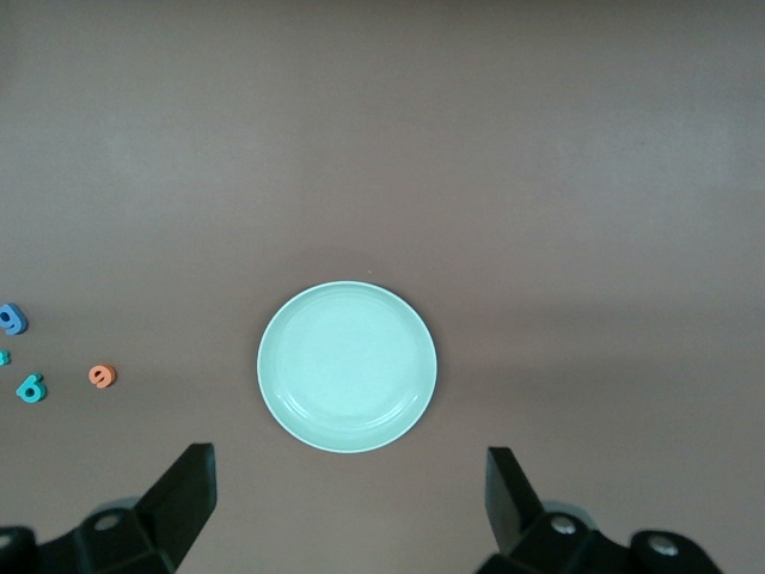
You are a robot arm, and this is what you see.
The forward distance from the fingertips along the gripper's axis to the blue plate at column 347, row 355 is 0.364 m.
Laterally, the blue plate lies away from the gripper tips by 0.030 m left.
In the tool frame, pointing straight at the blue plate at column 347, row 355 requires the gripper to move down.
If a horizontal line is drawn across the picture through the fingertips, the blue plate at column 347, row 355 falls above it.
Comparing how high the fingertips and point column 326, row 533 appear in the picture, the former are higher.
